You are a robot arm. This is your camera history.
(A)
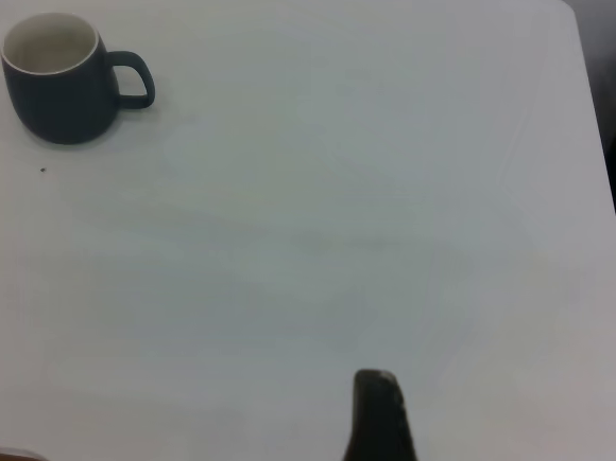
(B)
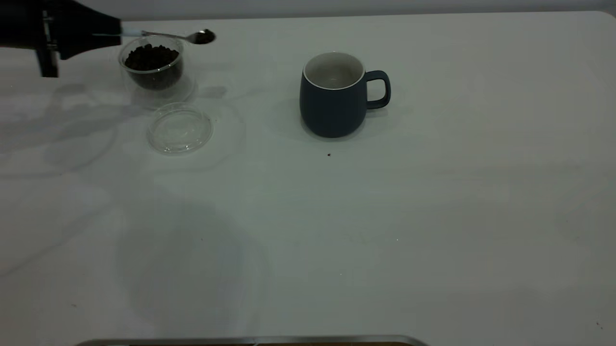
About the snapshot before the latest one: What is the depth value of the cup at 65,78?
53.8cm.

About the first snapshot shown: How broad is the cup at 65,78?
10.2cm wide.

